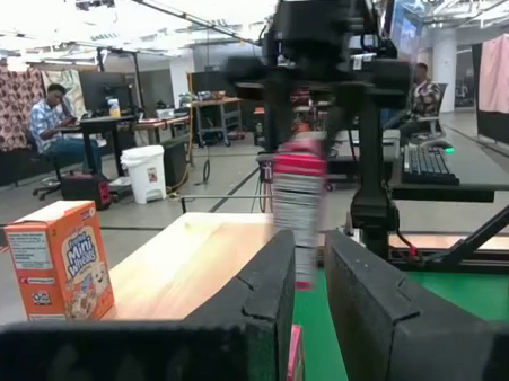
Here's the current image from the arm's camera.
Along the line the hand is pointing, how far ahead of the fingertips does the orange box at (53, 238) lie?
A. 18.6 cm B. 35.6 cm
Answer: A. 18.6 cm
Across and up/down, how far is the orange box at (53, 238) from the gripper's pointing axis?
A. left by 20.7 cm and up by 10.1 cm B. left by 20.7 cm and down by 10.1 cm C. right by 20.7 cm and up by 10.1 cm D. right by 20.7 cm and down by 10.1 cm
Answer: B. left by 20.7 cm and down by 10.1 cm
